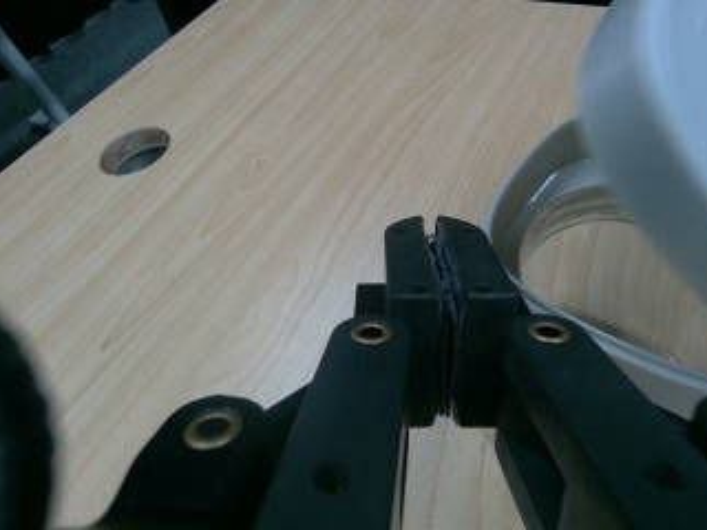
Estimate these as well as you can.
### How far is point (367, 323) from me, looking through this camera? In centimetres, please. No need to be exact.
~8 centimetres

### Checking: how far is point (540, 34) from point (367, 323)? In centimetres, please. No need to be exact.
~35 centimetres

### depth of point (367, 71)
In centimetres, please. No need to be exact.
~35 centimetres

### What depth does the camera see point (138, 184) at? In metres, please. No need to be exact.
~0.32 metres

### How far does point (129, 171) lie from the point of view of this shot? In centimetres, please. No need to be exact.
~34 centimetres

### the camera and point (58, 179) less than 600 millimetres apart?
Yes

